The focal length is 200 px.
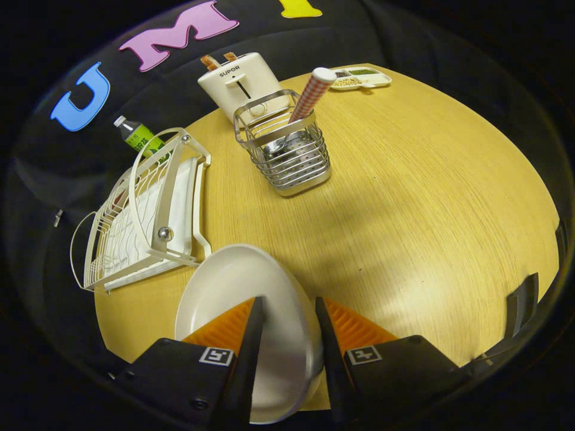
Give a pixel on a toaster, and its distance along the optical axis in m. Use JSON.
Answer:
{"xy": [239, 80], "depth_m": 0.225}

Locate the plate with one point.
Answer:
(245, 287)

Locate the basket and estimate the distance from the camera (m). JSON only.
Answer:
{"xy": [287, 153], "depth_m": 0.168}

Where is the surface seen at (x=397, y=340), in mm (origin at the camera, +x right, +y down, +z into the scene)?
(50, 65, 61)

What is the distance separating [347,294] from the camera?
0.479 ft

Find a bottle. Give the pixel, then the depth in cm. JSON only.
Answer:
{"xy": [141, 136], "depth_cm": 30.8}

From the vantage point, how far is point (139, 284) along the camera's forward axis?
258 millimetres

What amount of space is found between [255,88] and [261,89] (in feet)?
0.04

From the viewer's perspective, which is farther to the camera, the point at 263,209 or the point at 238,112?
the point at 263,209

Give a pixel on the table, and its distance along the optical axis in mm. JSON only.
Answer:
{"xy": [413, 209], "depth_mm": 157}

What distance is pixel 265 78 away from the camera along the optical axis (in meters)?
0.24

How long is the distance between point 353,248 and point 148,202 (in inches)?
15.42

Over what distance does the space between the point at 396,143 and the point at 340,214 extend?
13.3cm

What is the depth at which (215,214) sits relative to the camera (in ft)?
0.83

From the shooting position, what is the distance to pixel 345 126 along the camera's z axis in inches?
9.63

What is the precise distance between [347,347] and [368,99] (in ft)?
1.25

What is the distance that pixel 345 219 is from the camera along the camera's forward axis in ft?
0.59

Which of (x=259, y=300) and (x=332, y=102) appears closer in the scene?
(x=259, y=300)

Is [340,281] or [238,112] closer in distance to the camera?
[340,281]

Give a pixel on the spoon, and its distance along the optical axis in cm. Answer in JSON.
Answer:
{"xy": [310, 96], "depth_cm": 9.8}

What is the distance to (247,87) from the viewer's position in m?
0.25

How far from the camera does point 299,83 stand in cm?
38.6

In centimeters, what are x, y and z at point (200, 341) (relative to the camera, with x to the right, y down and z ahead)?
(-4.6, 7.4, 7.4)
